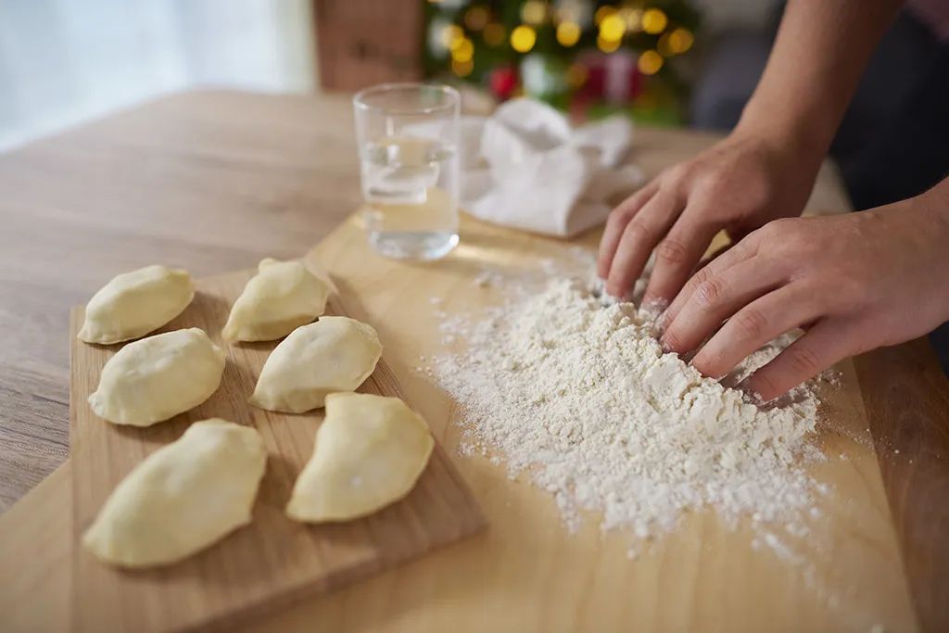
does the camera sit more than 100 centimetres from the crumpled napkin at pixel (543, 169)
no
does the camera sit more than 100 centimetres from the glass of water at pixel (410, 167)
no
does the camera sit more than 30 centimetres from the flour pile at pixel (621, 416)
yes
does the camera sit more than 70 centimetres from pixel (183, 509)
no
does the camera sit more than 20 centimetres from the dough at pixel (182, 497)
yes
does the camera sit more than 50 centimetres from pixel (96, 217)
yes
